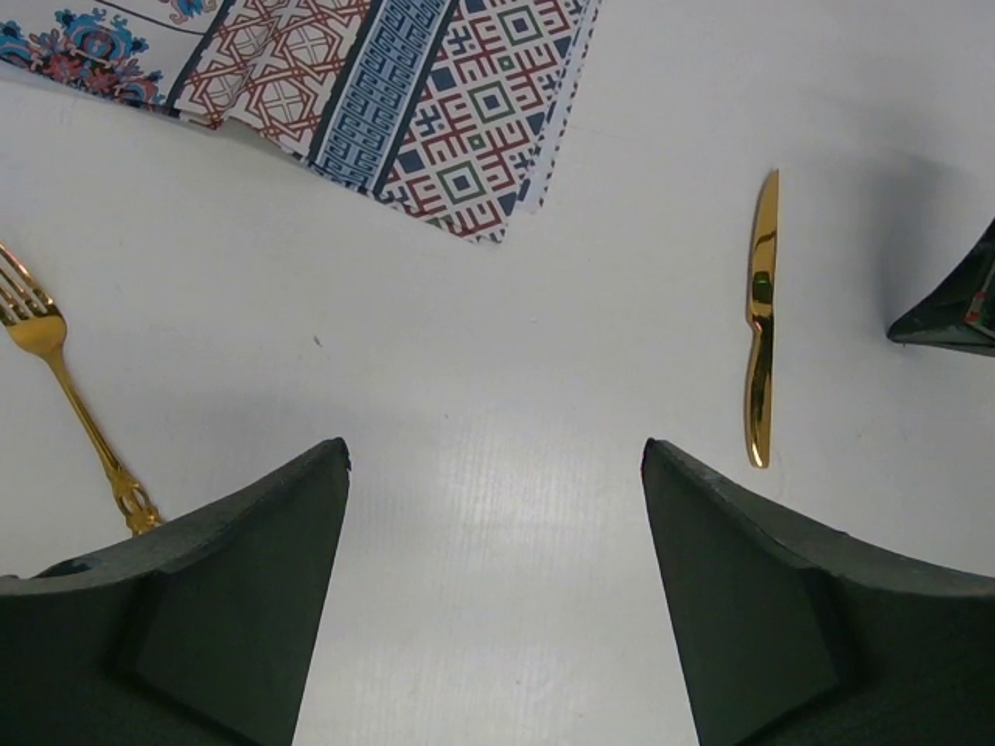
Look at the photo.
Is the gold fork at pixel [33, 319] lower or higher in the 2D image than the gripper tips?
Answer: higher
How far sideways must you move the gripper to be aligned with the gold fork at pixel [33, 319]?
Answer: 25.3 centimetres left
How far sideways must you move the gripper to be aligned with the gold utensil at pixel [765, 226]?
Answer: 19.1 centimetres right
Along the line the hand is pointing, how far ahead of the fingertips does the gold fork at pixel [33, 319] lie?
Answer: approx. 15.3 centimetres
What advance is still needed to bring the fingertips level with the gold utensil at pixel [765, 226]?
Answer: approx. 28.1 centimetres
